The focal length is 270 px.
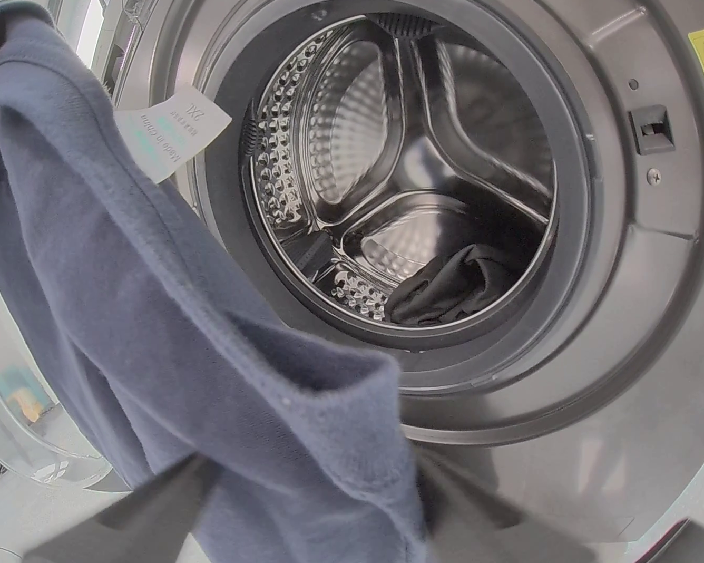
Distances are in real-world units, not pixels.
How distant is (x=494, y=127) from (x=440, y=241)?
0.193 m

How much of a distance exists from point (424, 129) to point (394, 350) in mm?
313

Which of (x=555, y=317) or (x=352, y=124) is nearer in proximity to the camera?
(x=555, y=317)

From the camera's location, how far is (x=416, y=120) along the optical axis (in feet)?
1.229

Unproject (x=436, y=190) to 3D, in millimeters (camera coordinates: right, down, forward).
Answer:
(134, -143, 423)

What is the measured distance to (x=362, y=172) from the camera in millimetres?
464

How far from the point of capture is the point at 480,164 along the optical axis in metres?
0.368

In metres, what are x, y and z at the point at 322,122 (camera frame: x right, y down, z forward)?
(-0.043, -0.280, 0.445)

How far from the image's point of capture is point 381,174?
448 mm

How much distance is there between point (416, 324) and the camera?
296mm

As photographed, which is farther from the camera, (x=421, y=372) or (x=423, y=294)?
(x=423, y=294)

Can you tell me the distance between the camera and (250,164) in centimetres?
28.0

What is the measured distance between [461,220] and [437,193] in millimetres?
57

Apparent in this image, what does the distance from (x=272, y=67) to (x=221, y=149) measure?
0.088 metres

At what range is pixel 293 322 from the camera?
0.297m

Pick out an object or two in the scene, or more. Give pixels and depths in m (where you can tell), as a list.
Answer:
- dark garment (449, 287): 0.263 m
- cloth (143, 323)

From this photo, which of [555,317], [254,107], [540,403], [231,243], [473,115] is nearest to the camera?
[555,317]

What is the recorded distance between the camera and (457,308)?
10.41 inches
